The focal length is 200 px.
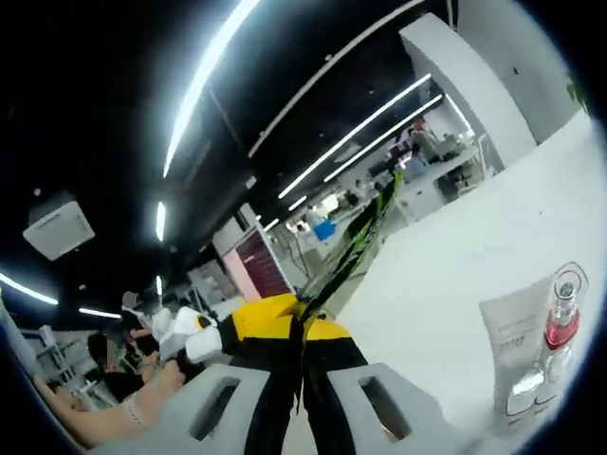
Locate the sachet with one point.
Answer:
(356, 251)

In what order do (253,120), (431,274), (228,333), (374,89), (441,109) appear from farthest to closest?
(441,109), (374,89), (253,120), (431,274), (228,333)

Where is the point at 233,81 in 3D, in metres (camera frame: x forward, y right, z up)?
(1.824, -0.783, 1.747)

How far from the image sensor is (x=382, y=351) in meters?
0.32

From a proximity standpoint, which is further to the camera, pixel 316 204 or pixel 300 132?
pixel 316 204

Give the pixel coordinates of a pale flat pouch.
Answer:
[512, 336]

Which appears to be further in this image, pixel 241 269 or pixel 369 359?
pixel 241 269

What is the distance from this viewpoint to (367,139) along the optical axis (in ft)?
16.51

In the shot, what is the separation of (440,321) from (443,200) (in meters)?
2.16

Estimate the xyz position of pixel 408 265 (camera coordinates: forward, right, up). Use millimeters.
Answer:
(601, 366, -124)

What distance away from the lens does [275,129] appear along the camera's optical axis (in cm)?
323.4

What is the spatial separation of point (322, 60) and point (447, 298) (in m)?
2.92

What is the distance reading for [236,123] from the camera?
2.54 metres

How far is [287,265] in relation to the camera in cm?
367.7

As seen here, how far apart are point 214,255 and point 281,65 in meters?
4.60

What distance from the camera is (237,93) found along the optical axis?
202.4 cm

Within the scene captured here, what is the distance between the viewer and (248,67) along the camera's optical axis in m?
1.72

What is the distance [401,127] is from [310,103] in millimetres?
3253

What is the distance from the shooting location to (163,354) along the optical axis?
0.463ft
